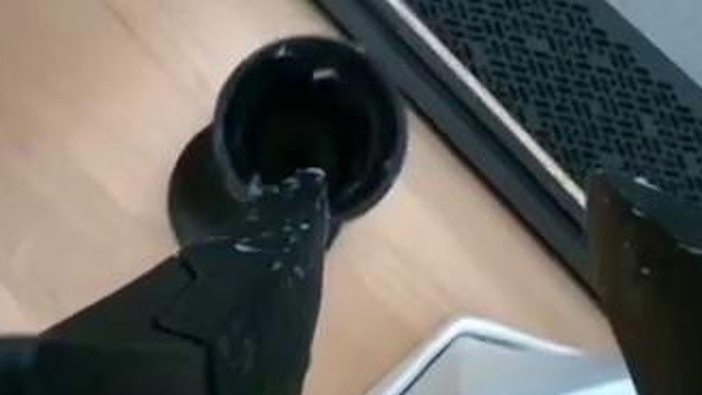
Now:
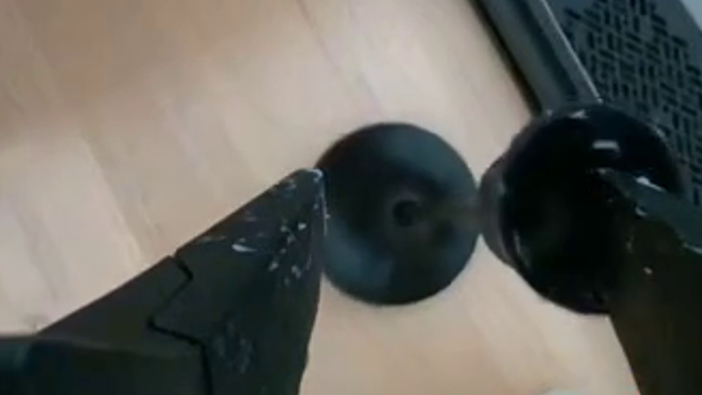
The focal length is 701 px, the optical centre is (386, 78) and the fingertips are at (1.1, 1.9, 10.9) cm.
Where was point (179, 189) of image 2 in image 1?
[46, 233]
